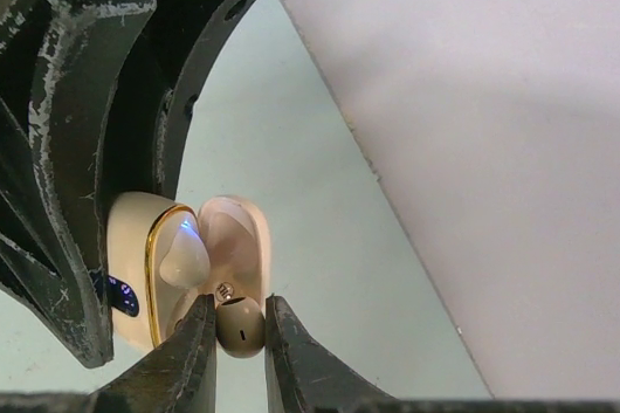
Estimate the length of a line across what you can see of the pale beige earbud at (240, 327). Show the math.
Physical size ≈ 1.7 cm
Opposite edges: (240, 297), (240, 357)
Size in pixels = 357 - 297 = 60 px
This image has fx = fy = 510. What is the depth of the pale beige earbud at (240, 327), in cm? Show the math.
Distance from the camera = focal length · physical size / size in pixels = 510 · 1.7 / 60 = 14.4 cm
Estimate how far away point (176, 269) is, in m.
0.136
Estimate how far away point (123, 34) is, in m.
0.095
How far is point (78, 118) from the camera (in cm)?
10.7
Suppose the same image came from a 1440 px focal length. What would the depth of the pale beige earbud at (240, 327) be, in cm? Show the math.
Distance from the camera = focal length · physical size / size in pixels = 1440 · 1.7 / 60 = 40.8 cm
